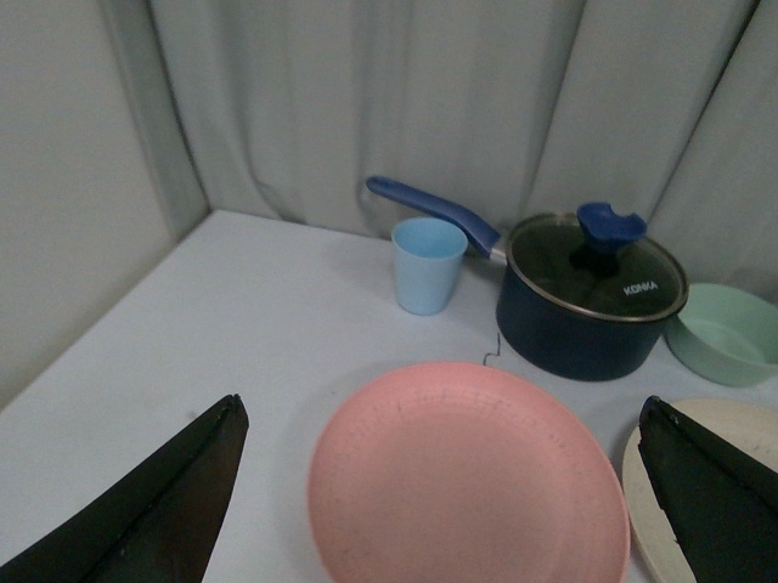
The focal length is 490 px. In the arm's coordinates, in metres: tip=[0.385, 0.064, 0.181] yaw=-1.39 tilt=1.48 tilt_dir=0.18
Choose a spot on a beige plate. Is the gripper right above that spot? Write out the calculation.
Beige plate: at (747, 425)
Where the gripper would land: below the image
Error right in the image: about 0.314 m
Error up in the image: about 0.202 m
Image right, in the arm's axes = (cos(yaw), sin(yaw)) = (cos(-1.39), sin(-1.39)) = (0.180, -0.984)
Image up, in the arm's axes = (-sin(yaw), cos(yaw)) = (0.984, 0.180)
Move = error right * image right + error up * image up = 0.314 * (0.180, -0.984) + 0.202 * (0.984, 0.180) = (0.255, -0.273) m
New position = tip + move = (0.385, 0.064) + (0.255, -0.273) = (0.640, -0.209) m
Distance to move = sqrt(0.255^2 + (-0.273)^2) = 0.374 m
Lined up (within 0.02 m)? 0.374 >= 0.02, so no
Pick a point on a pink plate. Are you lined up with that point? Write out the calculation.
Pink plate: at (455, 474)
Where the gripper would land: below the image
Error right in the image: about 0.065 m
Error up in the image: about 0.160 m
Image right, in the arm's axes = (cos(yaw), sin(yaw)) = (cos(-1.39), sin(-1.39)) = (0.180, -0.984)
Image up, in the arm's axes = (-sin(yaw), cos(yaw)) = (0.984, 0.180)
Move = error right * image right + error up * image up = 0.065 * (0.180, -0.984) + 0.160 * (0.984, 0.180) = (0.169, -0.035) m
New position = tip + move = (0.385, 0.064) + (0.169, -0.035) = (0.554, 0.029) m
Distance to move = sqrt(0.169^2 + (-0.035)^2) = 0.173 m
Lined up (within 0.02 m)? 0.173 >= 0.02, so no
